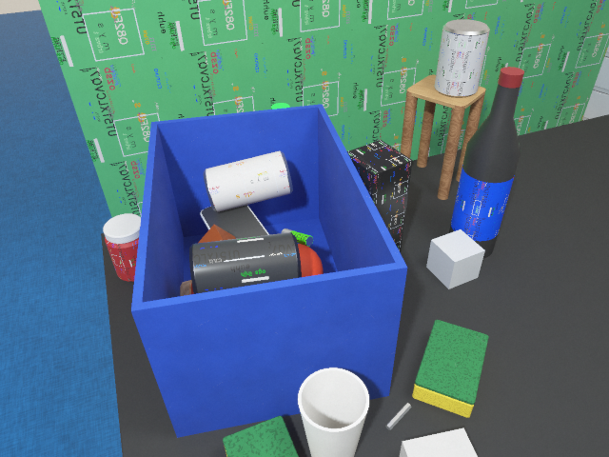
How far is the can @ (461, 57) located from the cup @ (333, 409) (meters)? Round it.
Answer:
0.58
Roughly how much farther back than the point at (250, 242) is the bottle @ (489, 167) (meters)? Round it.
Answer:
0.14
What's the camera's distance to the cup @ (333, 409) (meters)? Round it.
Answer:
0.56
